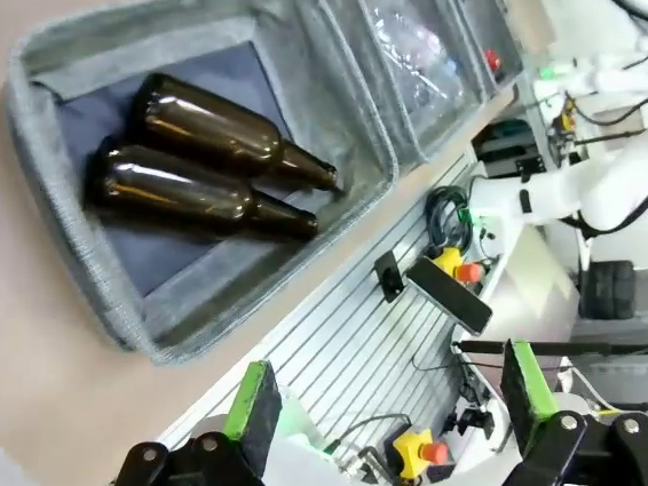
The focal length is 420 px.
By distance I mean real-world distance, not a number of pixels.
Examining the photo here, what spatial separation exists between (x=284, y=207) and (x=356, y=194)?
0.307ft

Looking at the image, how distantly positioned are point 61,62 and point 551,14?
300.9 cm

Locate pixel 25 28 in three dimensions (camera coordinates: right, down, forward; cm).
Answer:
(-23.0, -16.9, 23.1)

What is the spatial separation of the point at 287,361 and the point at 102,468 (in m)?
0.33

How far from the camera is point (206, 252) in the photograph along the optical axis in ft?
1.08

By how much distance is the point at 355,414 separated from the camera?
0.64 meters

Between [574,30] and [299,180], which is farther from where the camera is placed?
[574,30]

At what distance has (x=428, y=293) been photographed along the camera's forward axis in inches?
25.81

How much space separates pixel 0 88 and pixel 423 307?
0.78 m

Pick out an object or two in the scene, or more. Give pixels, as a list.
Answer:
- brown glass bottles [195,166]

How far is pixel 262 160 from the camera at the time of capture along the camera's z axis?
326 mm

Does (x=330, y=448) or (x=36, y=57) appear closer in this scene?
(x=36, y=57)

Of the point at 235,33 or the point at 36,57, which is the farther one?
the point at 235,33

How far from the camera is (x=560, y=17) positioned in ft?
7.25

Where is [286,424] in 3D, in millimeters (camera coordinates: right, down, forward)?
(-51, 253, 539)

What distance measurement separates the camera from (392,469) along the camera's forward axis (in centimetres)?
67.9

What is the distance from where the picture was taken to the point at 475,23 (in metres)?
0.81

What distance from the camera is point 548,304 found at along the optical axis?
1042 millimetres
